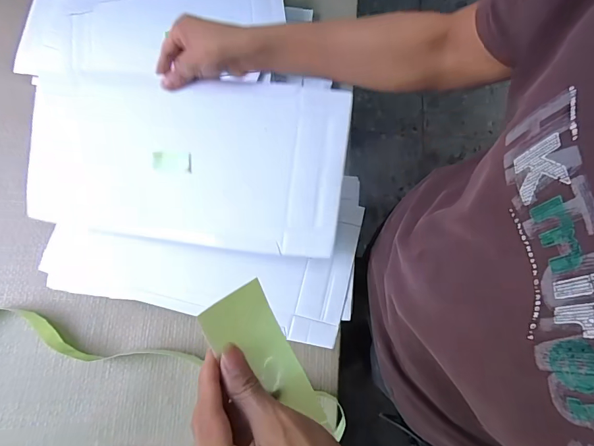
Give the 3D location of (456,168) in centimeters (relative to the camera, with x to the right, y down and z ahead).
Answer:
(17.5, -6.0, 41.1)

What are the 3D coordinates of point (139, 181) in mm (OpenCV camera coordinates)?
(-200, -53, 478)

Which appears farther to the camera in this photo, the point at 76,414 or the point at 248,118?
the point at 76,414

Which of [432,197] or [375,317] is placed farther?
[375,317]

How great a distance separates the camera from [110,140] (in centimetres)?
48.5

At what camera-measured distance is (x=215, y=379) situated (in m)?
0.237

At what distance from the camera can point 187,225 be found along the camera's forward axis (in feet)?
1.537

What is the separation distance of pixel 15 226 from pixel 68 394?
31.5cm

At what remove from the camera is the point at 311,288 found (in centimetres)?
50.5

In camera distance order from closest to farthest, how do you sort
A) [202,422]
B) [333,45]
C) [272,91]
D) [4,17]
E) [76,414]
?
[202,422]
[333,45]
[272,91]
[76,414]
[4,17]

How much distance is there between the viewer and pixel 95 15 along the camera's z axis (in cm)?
69.1

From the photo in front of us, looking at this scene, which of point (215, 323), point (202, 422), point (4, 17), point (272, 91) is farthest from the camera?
point (4, 17)

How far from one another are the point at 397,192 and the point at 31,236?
43.32 inches

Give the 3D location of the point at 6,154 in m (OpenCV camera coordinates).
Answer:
(-0.554, -0.130, 0.713)

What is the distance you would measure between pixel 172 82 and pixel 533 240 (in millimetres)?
422

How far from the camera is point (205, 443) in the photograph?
213 millimetres

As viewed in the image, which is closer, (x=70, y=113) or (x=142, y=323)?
(x=70, y=113)

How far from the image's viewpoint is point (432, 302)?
31.5 centimetres

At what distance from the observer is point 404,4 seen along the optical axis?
1.554 meters

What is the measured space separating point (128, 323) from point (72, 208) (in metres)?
0.237

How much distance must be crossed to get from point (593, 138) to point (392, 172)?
1231 mm

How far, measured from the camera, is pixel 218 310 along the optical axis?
0.249m

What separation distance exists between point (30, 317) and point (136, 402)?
0.752ft
